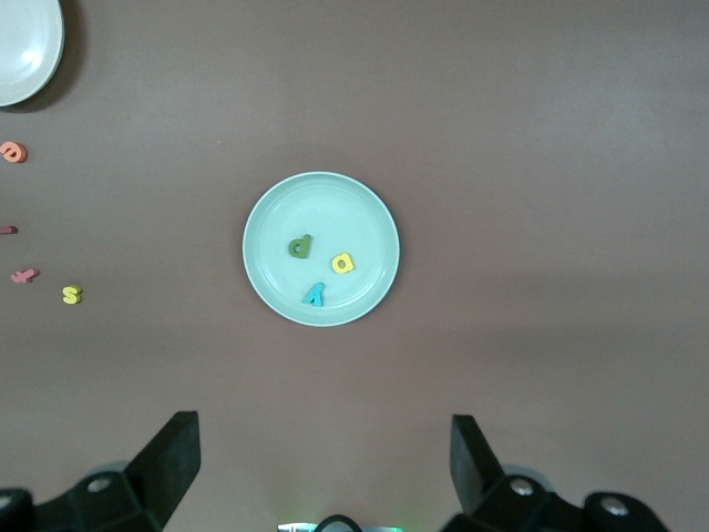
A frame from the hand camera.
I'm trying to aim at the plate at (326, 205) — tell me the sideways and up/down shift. left by 25 millimeters, up by 94 millimeters
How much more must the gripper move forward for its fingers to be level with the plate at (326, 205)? 398 millimeters
